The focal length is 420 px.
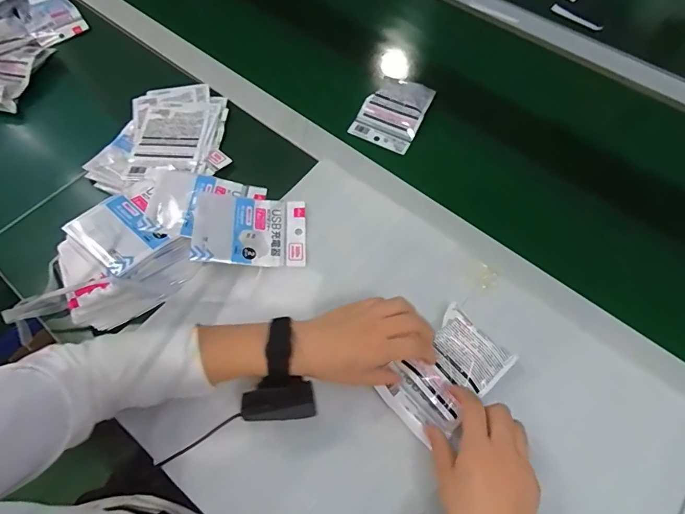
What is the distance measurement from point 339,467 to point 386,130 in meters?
0.47

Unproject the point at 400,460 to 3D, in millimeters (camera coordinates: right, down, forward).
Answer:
(58, 204, 418)

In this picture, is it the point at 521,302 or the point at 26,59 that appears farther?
the point at 26,59

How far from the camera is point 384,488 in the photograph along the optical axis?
41.0 cm

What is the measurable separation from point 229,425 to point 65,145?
55.9cm

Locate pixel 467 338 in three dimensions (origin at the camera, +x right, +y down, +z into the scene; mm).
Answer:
(135, 88, 450)

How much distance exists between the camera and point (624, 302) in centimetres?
72.9

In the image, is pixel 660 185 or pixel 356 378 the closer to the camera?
pixel 356 378

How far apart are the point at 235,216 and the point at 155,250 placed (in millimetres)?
104

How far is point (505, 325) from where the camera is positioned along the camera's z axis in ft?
1.58

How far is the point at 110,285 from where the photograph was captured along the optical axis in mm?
470

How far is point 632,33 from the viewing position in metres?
1.08

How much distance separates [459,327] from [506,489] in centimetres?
16.3

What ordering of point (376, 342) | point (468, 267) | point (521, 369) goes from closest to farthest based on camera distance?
point (376, 342) → point (521, 369) → point (468, 267)

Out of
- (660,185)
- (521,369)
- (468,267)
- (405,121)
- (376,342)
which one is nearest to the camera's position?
(376,342)

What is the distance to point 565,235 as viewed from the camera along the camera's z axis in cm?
78.6

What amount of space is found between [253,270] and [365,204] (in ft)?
0.56

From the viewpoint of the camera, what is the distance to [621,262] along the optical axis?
739mm

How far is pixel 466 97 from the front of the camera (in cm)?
76.1

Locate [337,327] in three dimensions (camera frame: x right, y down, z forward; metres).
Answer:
(-0.005, 0.069, 0.405)

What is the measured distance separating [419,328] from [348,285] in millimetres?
122

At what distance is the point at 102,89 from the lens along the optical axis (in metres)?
0.69
